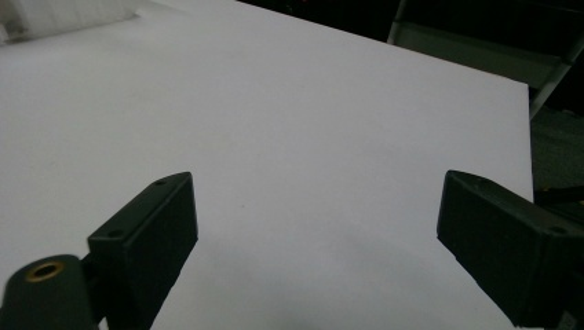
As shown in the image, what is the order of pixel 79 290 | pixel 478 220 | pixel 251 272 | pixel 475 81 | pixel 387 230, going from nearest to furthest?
pixel 79 290
pixel 478 220
pixel 251 272
pixel 387 230
pixel 475 81

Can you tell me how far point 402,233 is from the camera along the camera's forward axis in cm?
17.7

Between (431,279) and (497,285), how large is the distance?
0.088 m

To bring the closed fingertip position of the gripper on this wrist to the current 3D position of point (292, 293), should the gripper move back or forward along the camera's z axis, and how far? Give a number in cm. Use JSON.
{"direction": "forward", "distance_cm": 3.0}

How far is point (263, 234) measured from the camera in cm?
16.5

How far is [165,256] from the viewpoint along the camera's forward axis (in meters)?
0.077

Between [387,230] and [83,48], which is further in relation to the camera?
[83,48]

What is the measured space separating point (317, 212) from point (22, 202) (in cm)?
16.4

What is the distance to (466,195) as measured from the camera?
0.085m

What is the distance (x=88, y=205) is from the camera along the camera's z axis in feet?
0.544

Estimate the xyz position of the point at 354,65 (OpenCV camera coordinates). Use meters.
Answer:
(0.074, -0.117, 0.351)

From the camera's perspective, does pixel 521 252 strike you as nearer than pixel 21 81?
Yes

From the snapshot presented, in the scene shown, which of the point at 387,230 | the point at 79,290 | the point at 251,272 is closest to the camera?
the point at 79,290

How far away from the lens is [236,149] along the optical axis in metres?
0.216

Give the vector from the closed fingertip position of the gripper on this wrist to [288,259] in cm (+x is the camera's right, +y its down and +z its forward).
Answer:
(-1.0, 4.3, 4.3)

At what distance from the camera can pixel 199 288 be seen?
139 millimetres

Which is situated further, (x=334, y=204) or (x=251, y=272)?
(x=334, y=204)

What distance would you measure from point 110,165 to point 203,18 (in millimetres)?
304

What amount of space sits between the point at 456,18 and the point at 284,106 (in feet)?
5.220

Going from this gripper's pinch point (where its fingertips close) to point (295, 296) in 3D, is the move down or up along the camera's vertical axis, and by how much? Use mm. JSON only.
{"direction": "down", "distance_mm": 56}

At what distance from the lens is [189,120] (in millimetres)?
235

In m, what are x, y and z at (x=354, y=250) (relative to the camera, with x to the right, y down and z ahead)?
(0.035, 0.047, 0.164)

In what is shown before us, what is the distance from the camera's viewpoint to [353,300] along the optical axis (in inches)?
5.63

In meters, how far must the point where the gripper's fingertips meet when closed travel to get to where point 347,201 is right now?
0.084

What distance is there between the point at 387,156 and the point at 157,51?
0.263m

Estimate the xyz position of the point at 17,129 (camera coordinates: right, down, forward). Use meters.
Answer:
(-0.190, -0.024, 0.206)

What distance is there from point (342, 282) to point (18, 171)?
20.0cm
